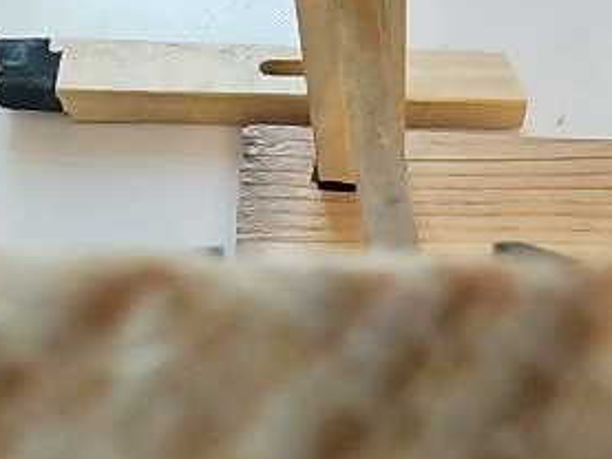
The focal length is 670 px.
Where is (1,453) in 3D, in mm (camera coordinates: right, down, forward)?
(-29, 22, 70)

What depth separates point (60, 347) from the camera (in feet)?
0.25

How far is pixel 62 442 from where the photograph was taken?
67 mm

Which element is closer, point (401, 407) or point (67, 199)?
point (401, 407)

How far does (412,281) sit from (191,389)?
0.079 ft

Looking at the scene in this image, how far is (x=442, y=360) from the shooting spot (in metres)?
0.07

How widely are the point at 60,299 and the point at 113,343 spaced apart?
1.2 cm

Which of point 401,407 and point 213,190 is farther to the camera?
point 213,190

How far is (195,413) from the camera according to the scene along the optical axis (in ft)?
0.21

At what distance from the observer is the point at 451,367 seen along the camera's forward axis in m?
0.07

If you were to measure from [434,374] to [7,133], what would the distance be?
0.28 m

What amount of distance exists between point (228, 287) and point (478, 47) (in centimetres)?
29.9

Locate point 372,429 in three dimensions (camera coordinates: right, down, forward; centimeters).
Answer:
(0.6, 1.8, 6.1)

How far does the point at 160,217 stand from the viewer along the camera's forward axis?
286 millimetres

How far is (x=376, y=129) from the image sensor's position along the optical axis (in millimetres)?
102

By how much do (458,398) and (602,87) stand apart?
1.021 ft

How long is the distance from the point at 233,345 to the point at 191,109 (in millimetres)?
246

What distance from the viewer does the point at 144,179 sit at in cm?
29.4

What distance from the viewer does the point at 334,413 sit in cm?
6.2

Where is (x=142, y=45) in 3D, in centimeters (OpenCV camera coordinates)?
(-7.2, -8.2, 30.8)
